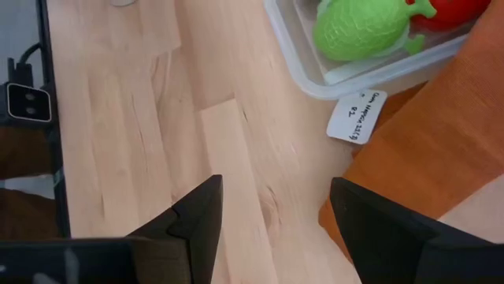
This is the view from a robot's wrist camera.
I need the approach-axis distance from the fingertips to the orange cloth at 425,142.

approximately 2 inches

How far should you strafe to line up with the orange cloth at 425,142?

right by 4 inches

